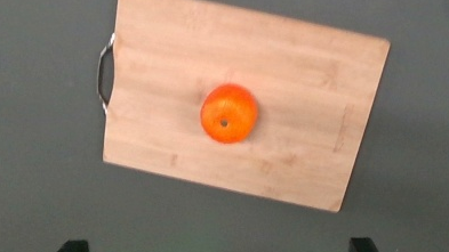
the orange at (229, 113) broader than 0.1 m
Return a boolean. False
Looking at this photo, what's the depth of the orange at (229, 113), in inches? 20.0
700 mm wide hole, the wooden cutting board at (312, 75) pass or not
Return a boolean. True
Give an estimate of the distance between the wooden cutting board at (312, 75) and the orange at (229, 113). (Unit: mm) 117
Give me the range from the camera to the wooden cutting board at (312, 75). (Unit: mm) 546
